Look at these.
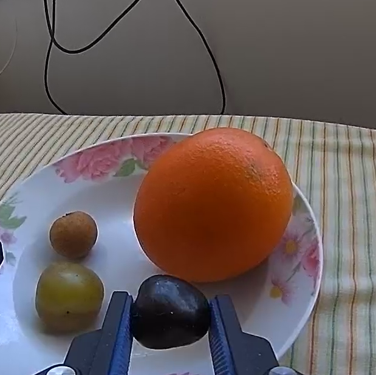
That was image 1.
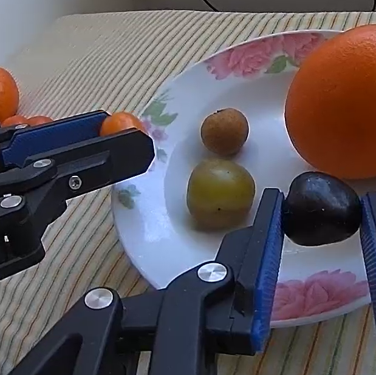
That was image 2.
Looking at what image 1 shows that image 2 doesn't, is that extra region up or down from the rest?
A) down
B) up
B)
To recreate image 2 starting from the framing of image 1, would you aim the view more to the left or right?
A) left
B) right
A)
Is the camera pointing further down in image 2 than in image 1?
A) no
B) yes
B)
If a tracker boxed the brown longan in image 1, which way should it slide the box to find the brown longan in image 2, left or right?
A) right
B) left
A)
